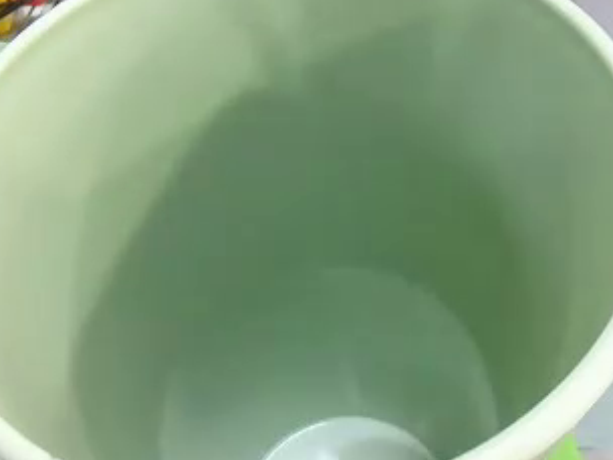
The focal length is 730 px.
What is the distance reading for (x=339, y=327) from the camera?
169mm

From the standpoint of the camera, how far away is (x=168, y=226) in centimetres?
13.8

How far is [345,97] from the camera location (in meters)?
0.13

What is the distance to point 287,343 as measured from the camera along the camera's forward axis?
0.17m

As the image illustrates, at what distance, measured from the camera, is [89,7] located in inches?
4.22

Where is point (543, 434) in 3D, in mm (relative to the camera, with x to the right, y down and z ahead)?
(21, 18, 60)

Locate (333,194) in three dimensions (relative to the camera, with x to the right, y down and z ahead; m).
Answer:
(0.005, -0.007, 0.146)

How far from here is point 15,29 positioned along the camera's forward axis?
0.88 meters

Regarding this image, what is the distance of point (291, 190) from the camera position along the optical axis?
14.5 centimetres

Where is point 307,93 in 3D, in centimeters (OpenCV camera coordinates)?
(0.0, -2.5, 13.1)

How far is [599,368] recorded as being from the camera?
62 millimetres

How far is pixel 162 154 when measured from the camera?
0.425ft
